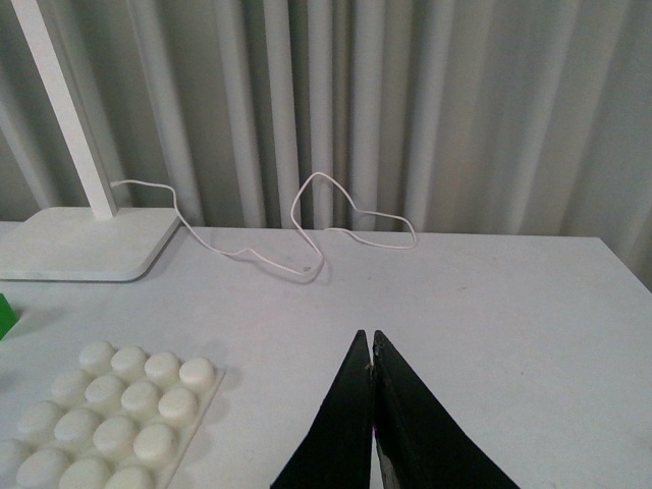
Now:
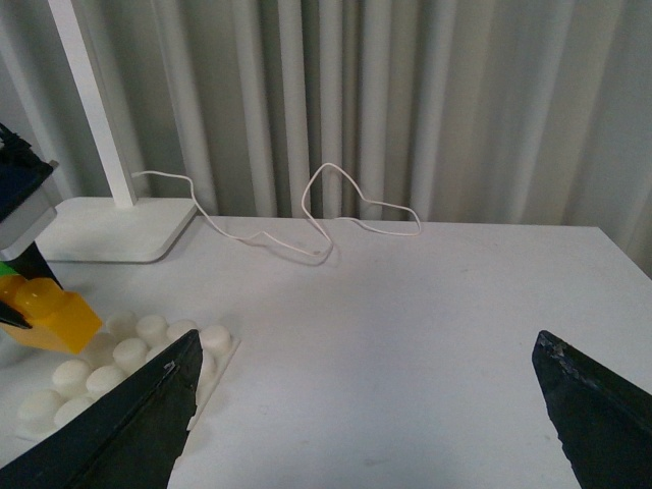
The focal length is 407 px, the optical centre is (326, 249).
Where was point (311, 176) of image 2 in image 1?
[300, 186]
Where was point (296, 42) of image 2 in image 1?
[283, 44]
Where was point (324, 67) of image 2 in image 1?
[313, 71]
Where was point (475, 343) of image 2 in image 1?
[474, 373]
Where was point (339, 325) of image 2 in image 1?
[331, 353]
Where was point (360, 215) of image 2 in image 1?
[352, 225]
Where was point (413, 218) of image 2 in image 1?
[407, 229]
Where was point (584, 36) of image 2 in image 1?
[588, 38]
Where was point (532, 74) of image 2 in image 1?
[533, 79]
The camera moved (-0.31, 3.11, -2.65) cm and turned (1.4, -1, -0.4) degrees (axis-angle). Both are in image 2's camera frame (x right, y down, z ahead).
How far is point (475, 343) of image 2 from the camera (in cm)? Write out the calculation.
Match in image 1: (474, 373)
Lens distortion: small
Without the rotation = (474, 373) rotated by (-1.4, 1, 0.4) degrees = (482, 386)
Disparity in y = 386 - 343 = 43 px
Pixels from centre = 386 - 249 = 137 px
Depth = (focal length * move down - pixels from centre * move ahead) / disparity = (407 * 3.11 - 137 * (-2.65)) / 43 = (1265.77 - (-363.05)) / 43 = 1628.82 / 43 = 37.9 cm
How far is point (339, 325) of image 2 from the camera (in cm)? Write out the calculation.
Match in image 1: (331, 353)
Lens distortion: small
Without the rotation = (331, 353) rotated by (-1.4, 1, 0.4) degrees = (337, 364)
Disparity in y = 364 - 325 = 39 px
Pixels from centre = 364 - 249 = 115 px
Depth = (focal length * move down - pixels from centre * move ahead) / disparity = (407 * 3.11 - 115 * (-2.65)) / 39 = (1265.77 - (-304.75)) / 39 = 1570.52 / 39 = 40.3 cm
